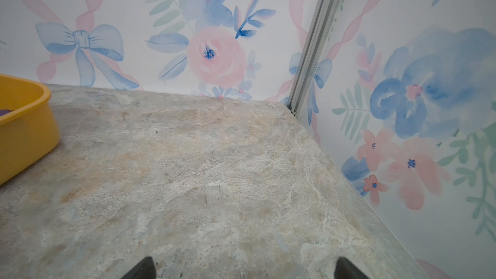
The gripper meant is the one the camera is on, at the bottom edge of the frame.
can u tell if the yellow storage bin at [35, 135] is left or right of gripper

left

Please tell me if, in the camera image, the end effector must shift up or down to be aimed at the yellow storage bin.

up

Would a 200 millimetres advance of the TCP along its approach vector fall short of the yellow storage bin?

nope

